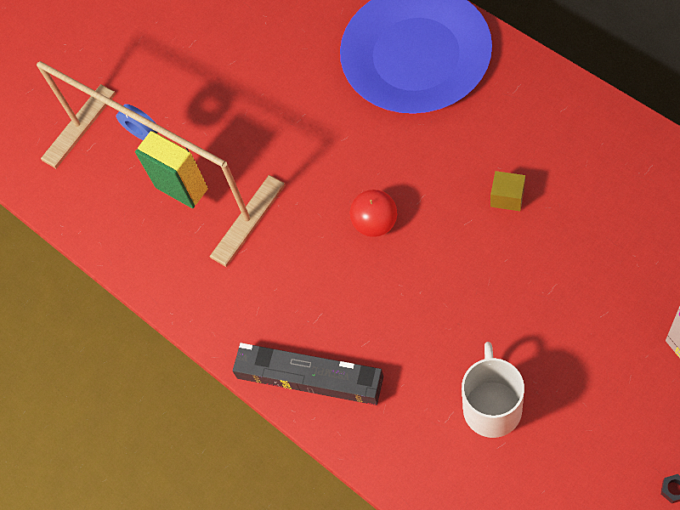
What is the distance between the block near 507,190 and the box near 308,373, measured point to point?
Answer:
~0.40 m
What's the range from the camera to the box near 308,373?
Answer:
~1.61 m
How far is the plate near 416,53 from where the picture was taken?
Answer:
~1.84 m
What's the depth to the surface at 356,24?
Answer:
~1.86 m
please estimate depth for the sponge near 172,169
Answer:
~1.63 m
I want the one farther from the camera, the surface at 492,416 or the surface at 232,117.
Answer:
the surface at 232,117
